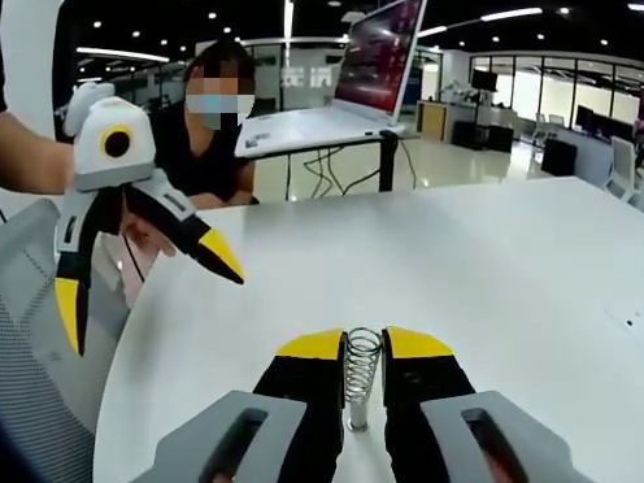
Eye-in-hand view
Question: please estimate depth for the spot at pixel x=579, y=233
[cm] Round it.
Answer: The z-distance from the camera to the spot at pixel x=579, y=233 is 36 cm.

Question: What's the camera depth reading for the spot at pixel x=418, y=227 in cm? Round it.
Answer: The spot at pixel x=418, y=227 is at a depth of 43 cm.

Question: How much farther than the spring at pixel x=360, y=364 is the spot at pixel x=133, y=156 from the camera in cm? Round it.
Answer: The depth of the spot at pixel x=133, y=156 minus the depth of the spring at pixel x=360, y=364 comes out to 5 cm.

